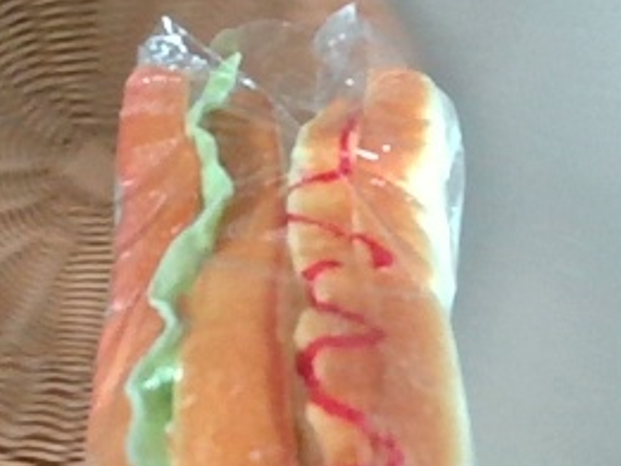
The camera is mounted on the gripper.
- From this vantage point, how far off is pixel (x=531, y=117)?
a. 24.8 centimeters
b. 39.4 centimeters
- b. 39.4 centimeters
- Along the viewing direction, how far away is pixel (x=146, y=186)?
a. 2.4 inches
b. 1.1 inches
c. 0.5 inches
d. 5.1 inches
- d. 5.1 inches
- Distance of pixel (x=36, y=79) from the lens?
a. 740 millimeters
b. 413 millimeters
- b. 413 millimeters
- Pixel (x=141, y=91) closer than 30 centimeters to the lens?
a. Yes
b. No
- a. Yes
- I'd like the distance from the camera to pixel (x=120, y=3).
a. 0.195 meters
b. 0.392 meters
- b. 0.392 meters
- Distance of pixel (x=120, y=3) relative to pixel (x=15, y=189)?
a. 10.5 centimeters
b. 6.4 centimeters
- a. 10.5 centimeters
